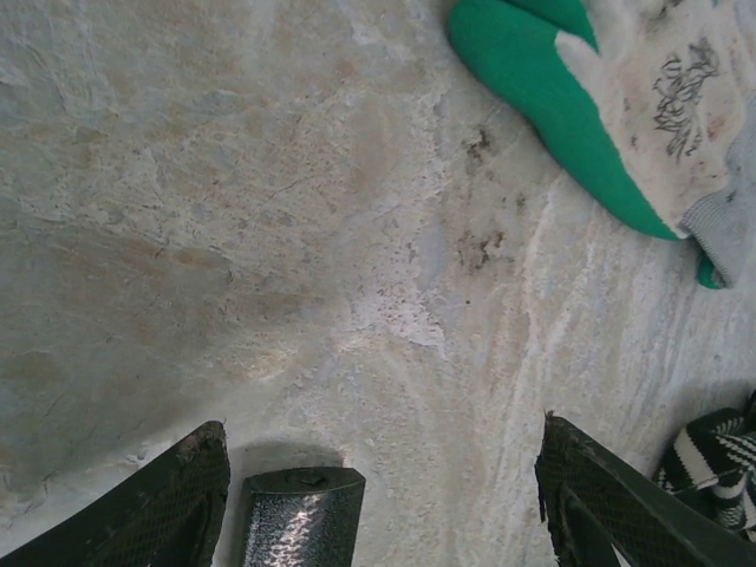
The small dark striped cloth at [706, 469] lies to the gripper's right.
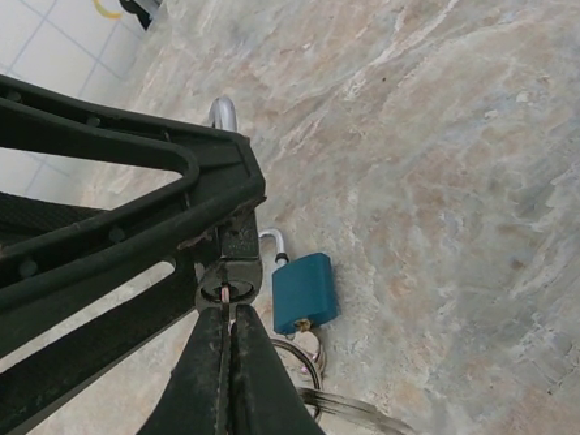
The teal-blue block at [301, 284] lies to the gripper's right.
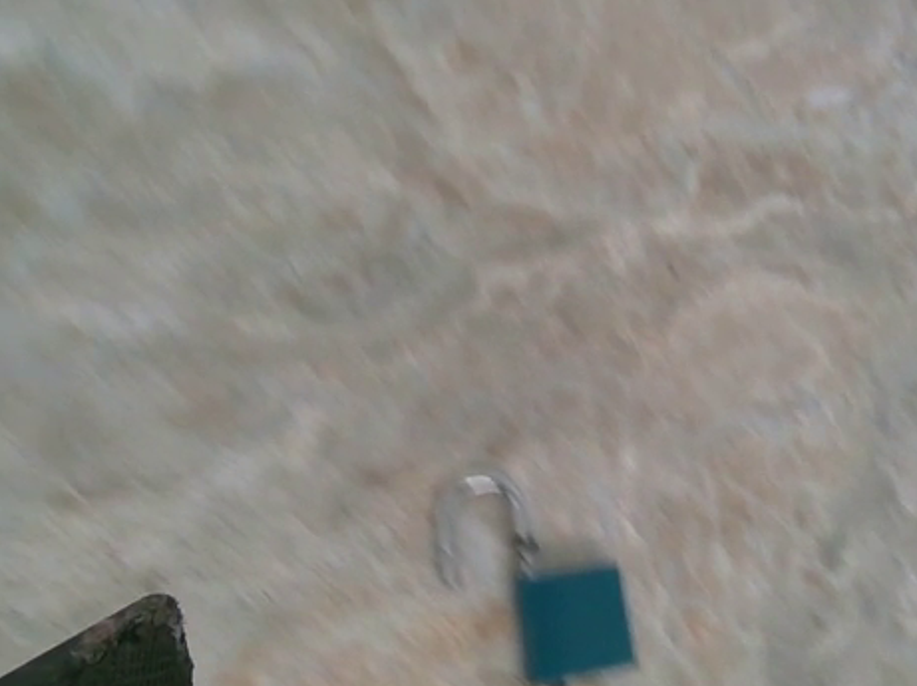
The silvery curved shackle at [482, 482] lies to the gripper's left.
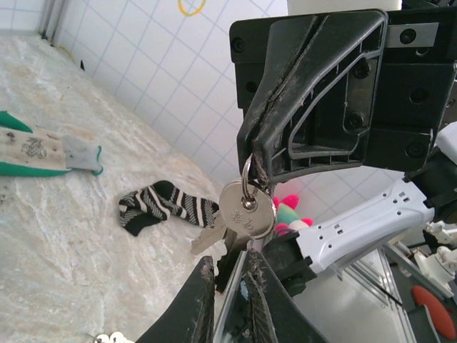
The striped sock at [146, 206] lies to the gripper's left.
